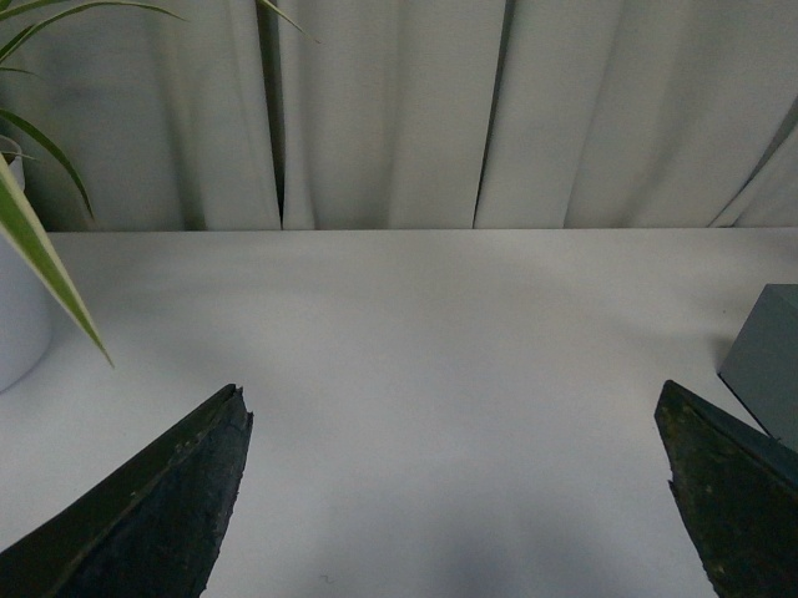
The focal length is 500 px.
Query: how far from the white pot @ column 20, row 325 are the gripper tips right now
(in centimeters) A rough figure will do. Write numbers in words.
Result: thirty-four centimetres
